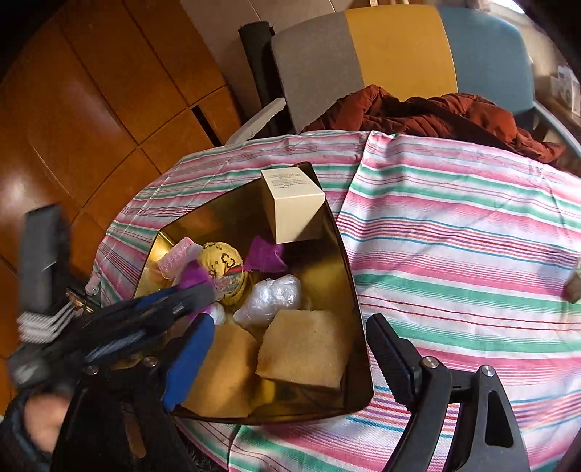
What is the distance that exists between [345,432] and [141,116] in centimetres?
123.3

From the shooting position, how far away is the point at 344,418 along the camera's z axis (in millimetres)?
136

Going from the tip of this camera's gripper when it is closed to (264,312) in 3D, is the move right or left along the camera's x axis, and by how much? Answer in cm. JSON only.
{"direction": "left", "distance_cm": 2.3}

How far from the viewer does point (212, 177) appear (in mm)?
504

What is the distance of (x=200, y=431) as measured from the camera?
16.4cm

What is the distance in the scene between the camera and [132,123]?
0.70 metres

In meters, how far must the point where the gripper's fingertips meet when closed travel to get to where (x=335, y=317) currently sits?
0.04

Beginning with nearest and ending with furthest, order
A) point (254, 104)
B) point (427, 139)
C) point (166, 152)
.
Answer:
point (427, 139), point (166, 152), point (254, 104)

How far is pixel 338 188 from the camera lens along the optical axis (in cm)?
29.5

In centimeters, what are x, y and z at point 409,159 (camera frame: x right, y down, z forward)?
(18.1, -14.4, 28.2)

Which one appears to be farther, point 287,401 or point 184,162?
point 184,162

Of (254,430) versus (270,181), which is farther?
(270,181)

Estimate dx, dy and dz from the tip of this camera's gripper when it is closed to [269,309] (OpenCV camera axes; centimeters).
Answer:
(-1.8, 1.0, 5.5)

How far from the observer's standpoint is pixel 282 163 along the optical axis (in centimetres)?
39.4

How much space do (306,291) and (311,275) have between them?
18mm

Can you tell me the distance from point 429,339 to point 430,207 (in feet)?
0.51

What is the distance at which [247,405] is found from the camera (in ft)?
0.51

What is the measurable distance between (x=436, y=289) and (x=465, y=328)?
4.7 cm

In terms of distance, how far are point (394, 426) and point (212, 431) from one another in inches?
6.64

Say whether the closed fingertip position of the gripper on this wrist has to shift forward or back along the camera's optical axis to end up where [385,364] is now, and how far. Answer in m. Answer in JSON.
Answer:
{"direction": "back", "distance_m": 0.046}

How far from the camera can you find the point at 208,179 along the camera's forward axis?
19.91 inches

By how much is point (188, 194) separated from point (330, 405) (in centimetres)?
52.9

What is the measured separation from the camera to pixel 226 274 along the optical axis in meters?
0.20

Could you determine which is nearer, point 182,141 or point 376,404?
point 376,404

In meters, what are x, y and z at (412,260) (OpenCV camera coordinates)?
(0.120, 0.006, 0.196)

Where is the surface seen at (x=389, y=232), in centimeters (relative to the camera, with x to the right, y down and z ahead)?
(11.0, -2.4, 22.7)

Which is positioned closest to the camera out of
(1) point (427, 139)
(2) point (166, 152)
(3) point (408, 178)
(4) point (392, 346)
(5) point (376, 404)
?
(4) point (392, 346)
